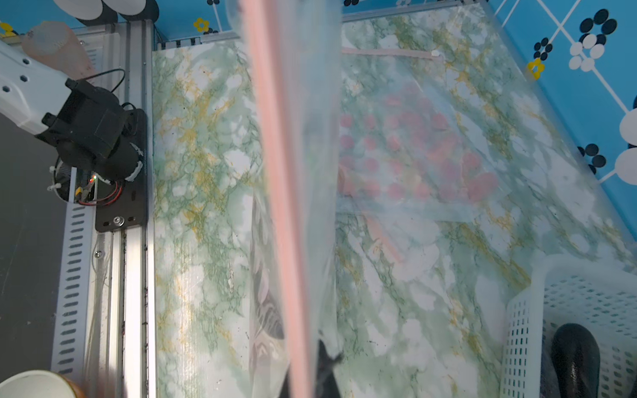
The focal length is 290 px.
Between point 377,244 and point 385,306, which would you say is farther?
point 377,244

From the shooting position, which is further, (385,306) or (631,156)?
(631,156)

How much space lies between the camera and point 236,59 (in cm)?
54.3

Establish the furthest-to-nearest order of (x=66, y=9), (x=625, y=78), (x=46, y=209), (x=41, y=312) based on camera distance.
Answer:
1. (x=66, y=9)
2. (x=625, y=78)
3. (x=46, y=209)
4. (x=41, y=312)

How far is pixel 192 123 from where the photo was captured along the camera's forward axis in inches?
18.95

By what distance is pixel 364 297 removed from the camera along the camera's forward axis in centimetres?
41.2

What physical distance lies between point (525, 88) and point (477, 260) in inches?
14.24

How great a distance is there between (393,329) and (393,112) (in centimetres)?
34.4

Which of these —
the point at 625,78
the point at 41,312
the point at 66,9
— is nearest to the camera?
the point at 41,312

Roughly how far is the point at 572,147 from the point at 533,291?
1.127ft

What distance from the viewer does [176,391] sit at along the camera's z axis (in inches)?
13.62

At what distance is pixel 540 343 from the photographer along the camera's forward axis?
0.319 m

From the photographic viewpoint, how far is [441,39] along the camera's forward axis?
61.6 centimetres

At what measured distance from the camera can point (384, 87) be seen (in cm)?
55.3

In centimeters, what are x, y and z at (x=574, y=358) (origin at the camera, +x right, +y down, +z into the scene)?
(30.8, 18.2, 37.2)

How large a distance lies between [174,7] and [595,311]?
0.804 m

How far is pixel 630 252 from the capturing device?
1.598 feet

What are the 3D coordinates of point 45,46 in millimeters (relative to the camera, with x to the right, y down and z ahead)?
(-424, -220, 411)

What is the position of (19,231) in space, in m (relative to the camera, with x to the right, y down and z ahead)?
(-0.447, 0.045, 0.398)

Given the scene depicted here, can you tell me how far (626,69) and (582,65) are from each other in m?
0.063

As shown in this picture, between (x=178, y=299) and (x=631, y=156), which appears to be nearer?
(x=178, y=299)

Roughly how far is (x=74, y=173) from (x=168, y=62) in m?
0.248

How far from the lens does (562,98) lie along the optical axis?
550 mm
